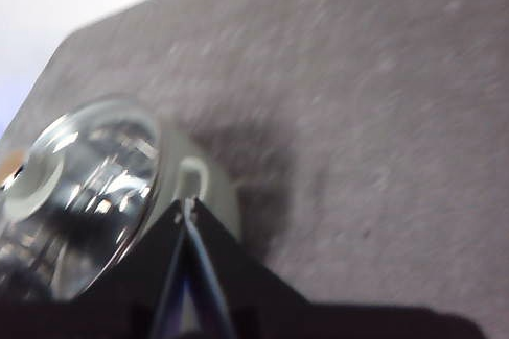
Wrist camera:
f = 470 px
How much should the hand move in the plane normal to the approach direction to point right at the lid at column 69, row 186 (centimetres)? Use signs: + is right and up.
(-12, -17)
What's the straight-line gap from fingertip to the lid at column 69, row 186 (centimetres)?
38
